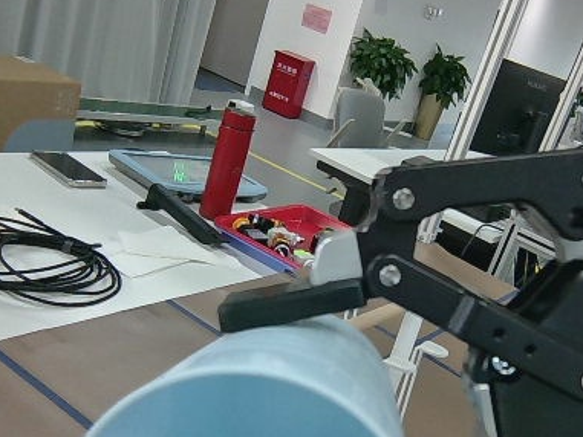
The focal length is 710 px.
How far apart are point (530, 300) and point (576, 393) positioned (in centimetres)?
2.7

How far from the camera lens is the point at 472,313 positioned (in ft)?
0.56

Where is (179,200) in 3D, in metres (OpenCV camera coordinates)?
(-0.212, -0.033, 1.394)

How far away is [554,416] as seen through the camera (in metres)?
0.18

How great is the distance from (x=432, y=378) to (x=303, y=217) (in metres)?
0.69

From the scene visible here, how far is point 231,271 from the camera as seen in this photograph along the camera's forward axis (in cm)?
123.4

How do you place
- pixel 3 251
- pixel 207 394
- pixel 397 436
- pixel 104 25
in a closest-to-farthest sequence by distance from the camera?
pixel 397 436
pixel 207 394
pixel 3 251
pixel 104 25

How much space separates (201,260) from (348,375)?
3.579 feet

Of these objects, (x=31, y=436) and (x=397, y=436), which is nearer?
(x=397, y=436)

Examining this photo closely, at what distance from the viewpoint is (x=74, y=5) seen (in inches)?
160.48

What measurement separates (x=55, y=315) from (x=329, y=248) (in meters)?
0.85

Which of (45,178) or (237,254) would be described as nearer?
(237,254)

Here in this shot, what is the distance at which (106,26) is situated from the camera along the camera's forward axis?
426.0cm

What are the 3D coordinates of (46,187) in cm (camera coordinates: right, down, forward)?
(-44.5, -5.6, 136.0)

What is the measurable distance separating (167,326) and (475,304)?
717 millimetres

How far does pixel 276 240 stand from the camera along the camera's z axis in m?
1.34

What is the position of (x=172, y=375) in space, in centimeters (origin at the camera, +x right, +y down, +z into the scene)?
(-2.6, 3.4, 15.7)

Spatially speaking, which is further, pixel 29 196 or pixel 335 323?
pixel 29 196

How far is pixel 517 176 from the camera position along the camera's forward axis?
0.17 meters

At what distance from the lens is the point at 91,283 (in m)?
1.05

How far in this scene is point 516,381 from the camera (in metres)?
0.18

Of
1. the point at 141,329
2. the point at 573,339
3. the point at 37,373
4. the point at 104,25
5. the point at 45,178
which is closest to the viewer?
the point at 573,339

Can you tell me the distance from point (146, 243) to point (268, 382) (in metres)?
1.06
